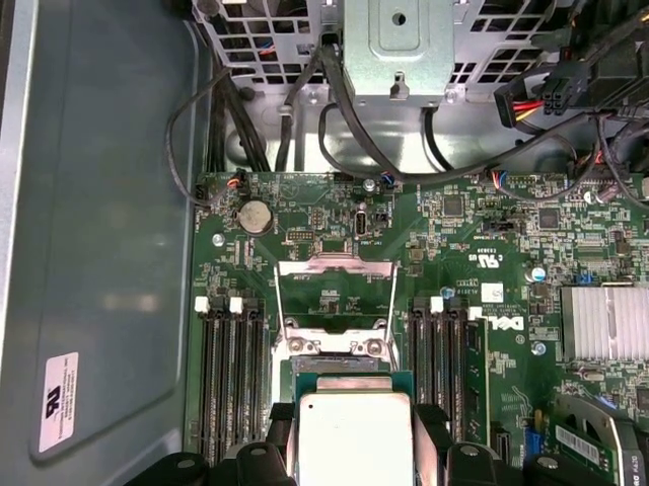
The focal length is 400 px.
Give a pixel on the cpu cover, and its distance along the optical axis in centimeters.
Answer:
(335,267), 24.3 centimeters

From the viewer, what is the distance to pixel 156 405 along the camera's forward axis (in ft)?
0.689

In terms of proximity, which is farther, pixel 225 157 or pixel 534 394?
pixel 225 157

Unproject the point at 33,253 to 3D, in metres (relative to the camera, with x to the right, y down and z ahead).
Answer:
(-0.085, 0.002, 0.117)

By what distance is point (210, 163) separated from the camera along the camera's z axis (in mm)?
271

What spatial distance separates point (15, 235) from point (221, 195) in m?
0.155

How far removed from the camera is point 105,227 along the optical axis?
16.0cm

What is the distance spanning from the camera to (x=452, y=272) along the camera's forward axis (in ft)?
0.803

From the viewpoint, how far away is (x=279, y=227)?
25.2 centimetres

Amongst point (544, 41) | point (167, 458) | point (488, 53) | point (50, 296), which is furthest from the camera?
point (488, 53)

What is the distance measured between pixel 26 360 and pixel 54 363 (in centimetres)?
1.6

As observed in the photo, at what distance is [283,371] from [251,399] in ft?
0.082

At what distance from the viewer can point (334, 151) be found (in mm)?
271

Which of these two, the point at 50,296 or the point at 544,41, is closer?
the point at 50,296

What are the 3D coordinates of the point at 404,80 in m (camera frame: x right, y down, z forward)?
(0.035, -0.074, 0.174)

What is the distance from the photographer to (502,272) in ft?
0.798

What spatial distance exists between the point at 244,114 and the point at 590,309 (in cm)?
24.7

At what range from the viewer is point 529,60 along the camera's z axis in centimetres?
23.5
